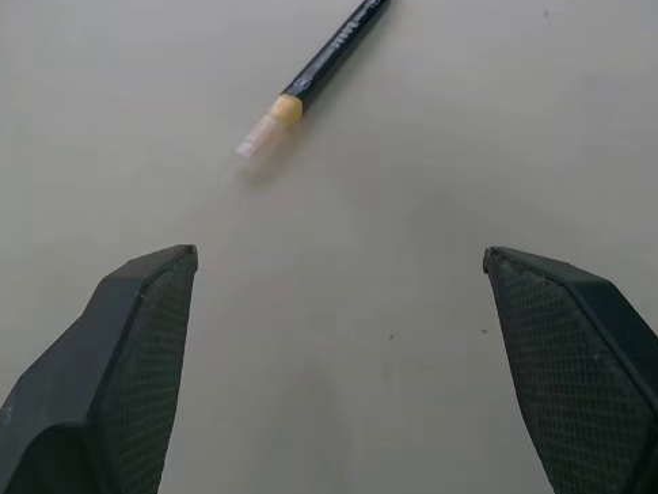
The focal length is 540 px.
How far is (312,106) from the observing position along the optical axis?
214 mm

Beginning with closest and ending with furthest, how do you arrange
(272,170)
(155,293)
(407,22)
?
(155,293) < (272,170) < (407,22)

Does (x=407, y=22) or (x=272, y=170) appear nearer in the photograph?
(x=272, y=170)

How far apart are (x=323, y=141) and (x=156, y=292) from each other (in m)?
0.14

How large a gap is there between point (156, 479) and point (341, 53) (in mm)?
188

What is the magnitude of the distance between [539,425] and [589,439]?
1.4 centimetres

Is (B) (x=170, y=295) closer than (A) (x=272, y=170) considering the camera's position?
Yes

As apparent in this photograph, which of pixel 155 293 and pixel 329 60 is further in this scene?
pixel 329 60

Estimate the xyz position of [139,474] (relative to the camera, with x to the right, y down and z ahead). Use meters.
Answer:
(-0.024, 0.029, 0.068)

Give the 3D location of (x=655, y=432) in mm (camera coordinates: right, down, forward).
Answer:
(35, 20, 61)

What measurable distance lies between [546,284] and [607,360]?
1.6 centimetres

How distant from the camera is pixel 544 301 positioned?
82 mm

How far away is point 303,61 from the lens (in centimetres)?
22.8

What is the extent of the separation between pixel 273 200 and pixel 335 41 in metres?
0.08

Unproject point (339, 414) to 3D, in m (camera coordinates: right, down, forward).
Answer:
(0.002, 0.040, 0.131)

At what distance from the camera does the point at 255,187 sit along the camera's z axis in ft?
0.62

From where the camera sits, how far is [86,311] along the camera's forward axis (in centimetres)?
6.8

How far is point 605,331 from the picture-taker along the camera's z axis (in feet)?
0.23

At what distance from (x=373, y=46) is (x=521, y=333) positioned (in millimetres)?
178

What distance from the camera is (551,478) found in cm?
8.1

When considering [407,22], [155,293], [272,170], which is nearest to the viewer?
[155,293]

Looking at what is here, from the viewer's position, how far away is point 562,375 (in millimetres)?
78

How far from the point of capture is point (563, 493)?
77mm
